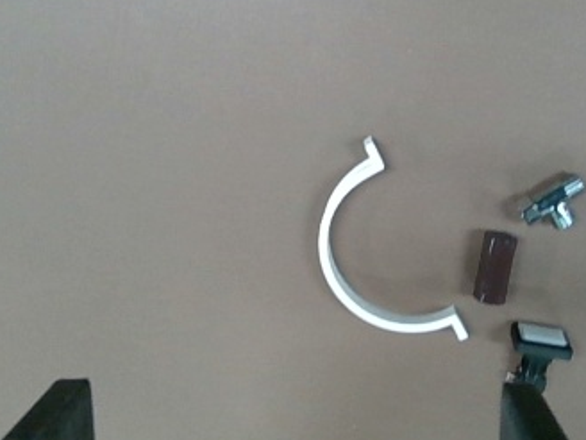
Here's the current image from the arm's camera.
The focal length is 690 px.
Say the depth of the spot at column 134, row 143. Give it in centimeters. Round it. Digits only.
64

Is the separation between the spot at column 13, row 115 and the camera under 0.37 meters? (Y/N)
N

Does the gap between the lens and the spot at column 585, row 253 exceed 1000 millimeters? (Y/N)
N

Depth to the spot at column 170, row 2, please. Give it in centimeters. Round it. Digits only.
60

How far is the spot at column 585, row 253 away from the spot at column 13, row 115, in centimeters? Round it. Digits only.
53

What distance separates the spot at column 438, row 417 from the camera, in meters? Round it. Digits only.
0.67

